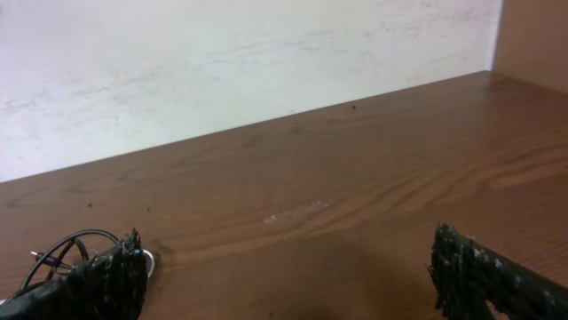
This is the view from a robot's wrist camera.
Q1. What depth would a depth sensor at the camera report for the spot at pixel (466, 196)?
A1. Approx. 328 mm

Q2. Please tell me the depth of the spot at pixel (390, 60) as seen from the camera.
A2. Approx. 604 mm

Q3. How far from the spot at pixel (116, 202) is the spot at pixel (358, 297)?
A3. Approx. 396 mm

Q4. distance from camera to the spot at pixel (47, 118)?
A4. Approx. 546 mm

